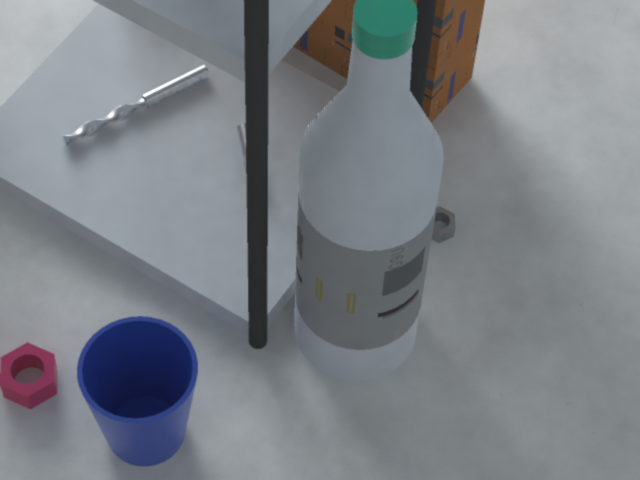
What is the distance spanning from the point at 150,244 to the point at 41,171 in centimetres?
9.1

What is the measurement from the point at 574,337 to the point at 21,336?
1.123 feet

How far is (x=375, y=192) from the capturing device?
851mm

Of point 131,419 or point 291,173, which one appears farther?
point 291,173

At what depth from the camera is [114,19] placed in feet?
3.738

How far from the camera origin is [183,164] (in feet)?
3.532

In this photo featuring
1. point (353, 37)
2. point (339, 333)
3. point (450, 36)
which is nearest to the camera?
point (353, 37)

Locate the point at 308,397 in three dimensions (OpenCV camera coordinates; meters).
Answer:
(-0.007, 0.095, 1.008)

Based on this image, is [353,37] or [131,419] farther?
[131,419]

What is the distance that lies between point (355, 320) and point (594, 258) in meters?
0.197

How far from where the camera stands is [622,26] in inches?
46.13

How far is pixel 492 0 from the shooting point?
1.181 metres

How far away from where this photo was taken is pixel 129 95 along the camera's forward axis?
1.105 m

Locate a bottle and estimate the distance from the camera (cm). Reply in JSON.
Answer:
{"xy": [366, 206], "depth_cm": 85.6}

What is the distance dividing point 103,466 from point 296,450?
0.374 feet

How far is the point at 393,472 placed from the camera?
98.3cm

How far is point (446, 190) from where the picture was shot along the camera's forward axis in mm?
1092

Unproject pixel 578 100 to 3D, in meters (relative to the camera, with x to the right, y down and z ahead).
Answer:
(0.176, -0.095, 1.135)
